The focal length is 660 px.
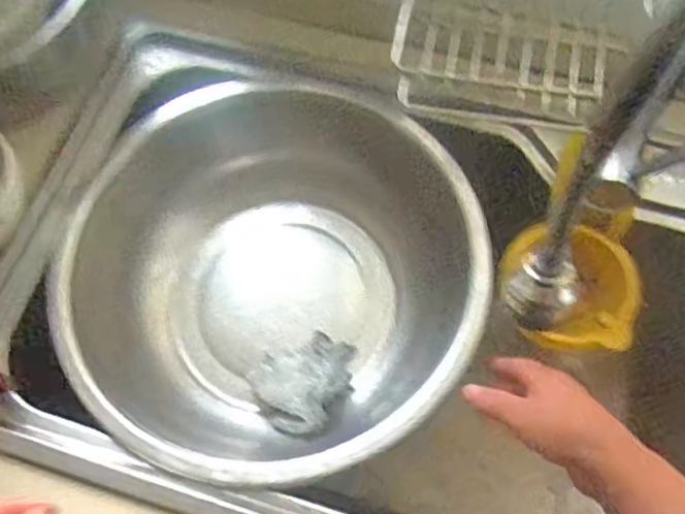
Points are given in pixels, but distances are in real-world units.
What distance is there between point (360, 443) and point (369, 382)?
4.33 inches

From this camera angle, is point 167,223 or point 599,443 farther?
point 167,223

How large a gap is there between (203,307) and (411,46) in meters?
0.338

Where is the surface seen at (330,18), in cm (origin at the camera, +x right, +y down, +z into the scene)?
(-1.2, -23.6, 65.2)

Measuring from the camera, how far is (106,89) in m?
0.679

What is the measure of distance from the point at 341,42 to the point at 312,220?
18.8 cm

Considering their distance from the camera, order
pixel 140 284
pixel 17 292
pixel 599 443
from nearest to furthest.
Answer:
pixel 599 443, pixel 17 292, pixel 140 284

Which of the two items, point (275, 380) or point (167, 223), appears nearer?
point (275, 380)

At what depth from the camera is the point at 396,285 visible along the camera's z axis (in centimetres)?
69.5

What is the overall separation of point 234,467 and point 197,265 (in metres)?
0.240

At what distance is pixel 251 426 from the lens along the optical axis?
629mm

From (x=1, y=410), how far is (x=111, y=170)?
0.241 m

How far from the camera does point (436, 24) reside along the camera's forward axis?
53.4cm

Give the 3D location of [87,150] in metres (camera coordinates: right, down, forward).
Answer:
(-0.257, -0.107, 0.665)

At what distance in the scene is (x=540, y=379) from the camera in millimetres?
485

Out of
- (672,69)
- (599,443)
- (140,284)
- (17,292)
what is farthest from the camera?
(140,284)

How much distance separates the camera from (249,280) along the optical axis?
705 millimetres

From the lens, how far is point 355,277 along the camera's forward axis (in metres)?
0.707

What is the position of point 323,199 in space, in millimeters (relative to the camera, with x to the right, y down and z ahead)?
(-21, -62, 718)

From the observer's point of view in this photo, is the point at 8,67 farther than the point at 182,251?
No

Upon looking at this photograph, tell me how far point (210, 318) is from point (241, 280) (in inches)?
2.04

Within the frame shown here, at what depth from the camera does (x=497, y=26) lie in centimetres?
53.1

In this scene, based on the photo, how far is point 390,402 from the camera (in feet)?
2.071
